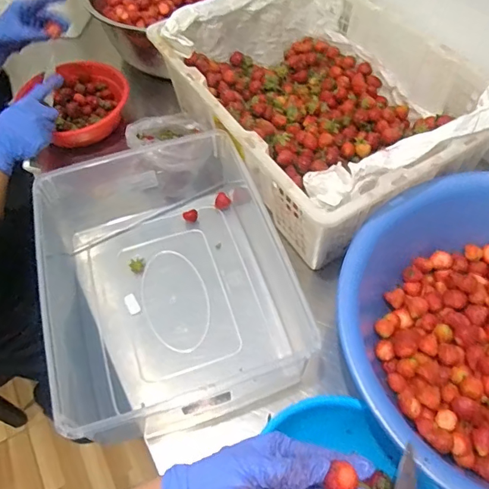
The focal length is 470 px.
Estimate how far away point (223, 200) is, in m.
0.729
